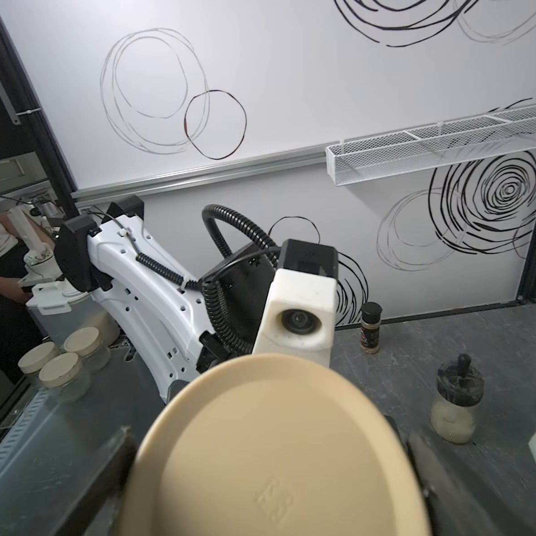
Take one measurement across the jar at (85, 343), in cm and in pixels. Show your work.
True span ≈ 10.4 cm
Opposite edges: (73, 333), (107, 361)
Apparent span = √((107 - 73)² + (361 - 333)²) = 44 px
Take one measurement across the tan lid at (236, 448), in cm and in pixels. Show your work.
True span ≈ 6.7 cm
Opposite edges: (139, 448), (402, 448)
Apparent span = 402 - 139 = 263 px
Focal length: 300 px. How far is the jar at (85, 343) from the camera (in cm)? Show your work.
Depth = focal length · true span / apparent span = 300 · 10.4 / 44 = 70.9 cm
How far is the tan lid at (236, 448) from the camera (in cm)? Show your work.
Depth = focal length · true span / apparent span = 300 · 6.7 / 263 = 7.6 cm
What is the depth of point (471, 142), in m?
0.562
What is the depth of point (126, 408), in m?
0.650
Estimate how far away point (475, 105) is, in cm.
58.1
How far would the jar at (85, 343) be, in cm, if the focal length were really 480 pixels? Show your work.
Depth = focal length · true span / apparent span = 480 · 10.4 / 44 = 113.5 cm
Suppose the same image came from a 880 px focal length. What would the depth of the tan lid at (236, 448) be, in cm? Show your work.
Depth = focal length · true span / apparent span = 880 · 6.7 / 263 = 22.4 cm
